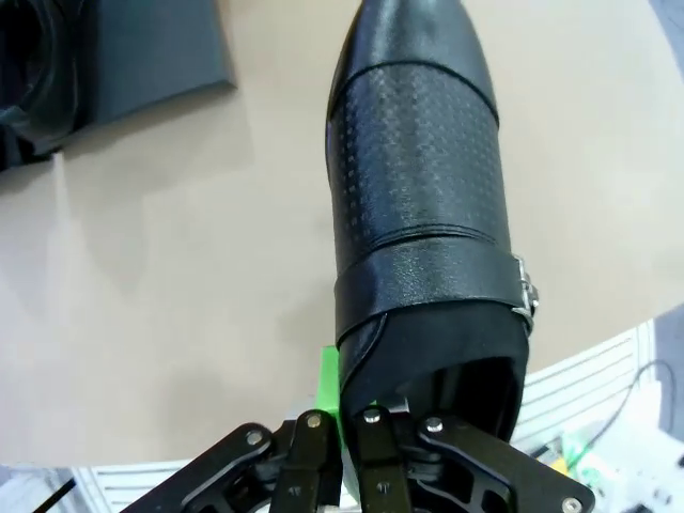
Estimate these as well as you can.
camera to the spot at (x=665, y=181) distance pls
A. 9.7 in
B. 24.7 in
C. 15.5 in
C.

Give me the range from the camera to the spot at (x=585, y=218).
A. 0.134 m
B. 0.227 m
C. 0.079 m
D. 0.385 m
D.

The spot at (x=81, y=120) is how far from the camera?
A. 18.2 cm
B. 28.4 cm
B.

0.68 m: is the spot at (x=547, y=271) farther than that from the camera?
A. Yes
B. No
B.

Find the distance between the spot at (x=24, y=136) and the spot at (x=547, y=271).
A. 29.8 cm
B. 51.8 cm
B.

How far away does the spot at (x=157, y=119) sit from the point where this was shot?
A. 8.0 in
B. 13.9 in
B.

